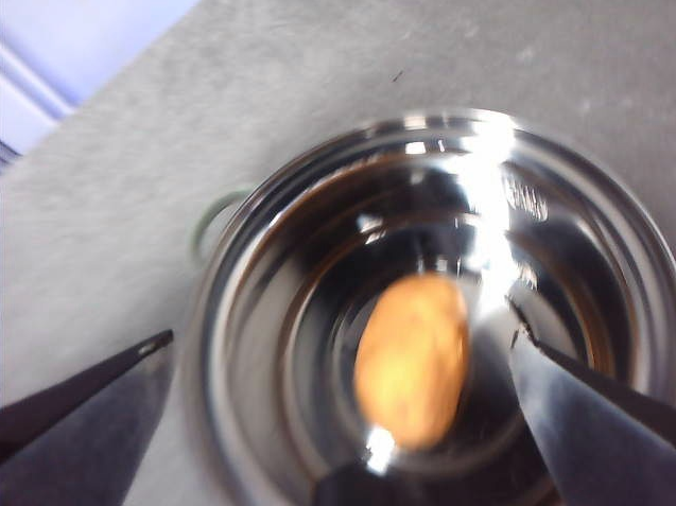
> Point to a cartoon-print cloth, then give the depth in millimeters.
I don't see a cartoon-print cloth.
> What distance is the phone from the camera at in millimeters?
I don't see a phone.
> Quick one: depth of the smooth oval potato in millimeters?
Measured from the camera, the smooth oval potato is 248 millimetres away.
> distance camera the spot at (341, 209)
Answer in millimeters.
Looking through the camera, the spot at (341, 209) is about 296 millimetres away.
